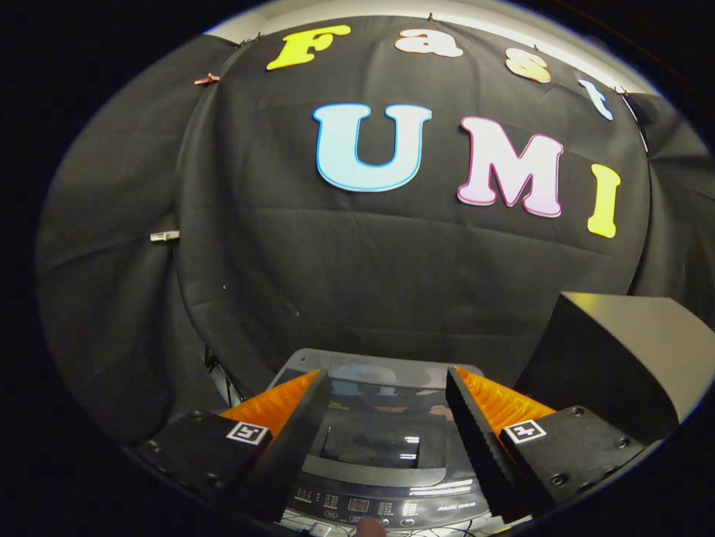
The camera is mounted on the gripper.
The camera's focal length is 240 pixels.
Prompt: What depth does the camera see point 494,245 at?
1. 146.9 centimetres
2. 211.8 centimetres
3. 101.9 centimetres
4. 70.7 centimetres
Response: 4. 70.7 centimetres

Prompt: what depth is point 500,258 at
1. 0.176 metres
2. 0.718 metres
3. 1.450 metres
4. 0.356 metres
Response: 2. 0.718 metres

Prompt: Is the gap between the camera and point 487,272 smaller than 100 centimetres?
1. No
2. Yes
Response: 2. Yes

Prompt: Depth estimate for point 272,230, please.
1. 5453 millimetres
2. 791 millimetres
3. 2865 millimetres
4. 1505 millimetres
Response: 2. 791 millimetres

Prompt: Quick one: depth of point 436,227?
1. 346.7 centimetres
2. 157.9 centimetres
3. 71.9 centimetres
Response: 3. 71.9 centimetres

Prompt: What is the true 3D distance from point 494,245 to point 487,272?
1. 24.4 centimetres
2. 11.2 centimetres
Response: 2. 11.2 centimetres

